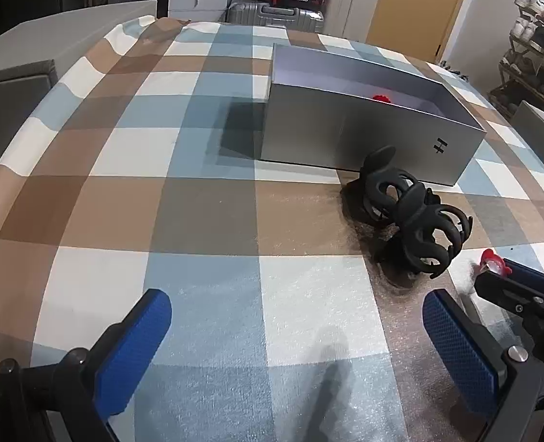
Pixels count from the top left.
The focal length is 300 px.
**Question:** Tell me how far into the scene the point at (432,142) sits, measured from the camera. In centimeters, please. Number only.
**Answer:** 20.4

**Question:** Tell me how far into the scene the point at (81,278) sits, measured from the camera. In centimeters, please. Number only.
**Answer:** 14.2

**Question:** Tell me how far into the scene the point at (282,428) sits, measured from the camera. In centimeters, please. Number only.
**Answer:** 11.0

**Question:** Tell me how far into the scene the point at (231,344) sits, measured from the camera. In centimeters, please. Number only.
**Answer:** 13.5

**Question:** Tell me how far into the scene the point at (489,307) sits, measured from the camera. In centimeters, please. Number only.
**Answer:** 15.9

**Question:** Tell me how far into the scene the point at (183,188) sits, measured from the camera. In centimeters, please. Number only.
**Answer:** 19.6

